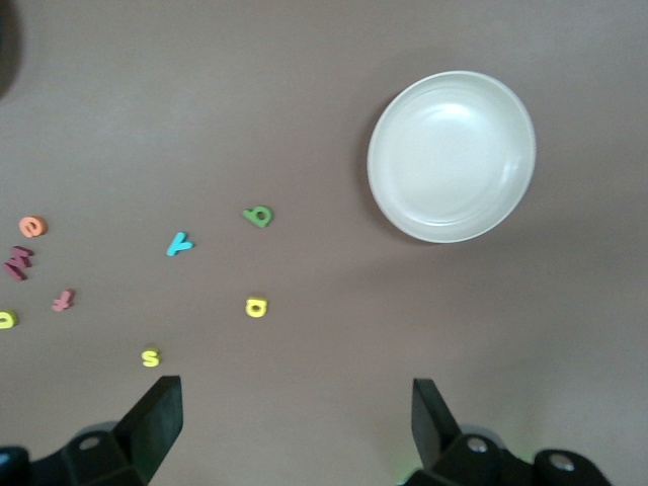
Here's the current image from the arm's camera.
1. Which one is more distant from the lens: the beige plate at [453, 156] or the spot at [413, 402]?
beige plate at [453, 156]
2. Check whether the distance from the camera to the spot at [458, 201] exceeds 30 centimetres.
Yes.
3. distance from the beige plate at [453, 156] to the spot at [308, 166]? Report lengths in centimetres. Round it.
18
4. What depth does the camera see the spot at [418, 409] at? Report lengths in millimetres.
140
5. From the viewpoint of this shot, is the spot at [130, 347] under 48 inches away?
Yes.
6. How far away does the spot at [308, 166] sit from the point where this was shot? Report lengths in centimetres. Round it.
48
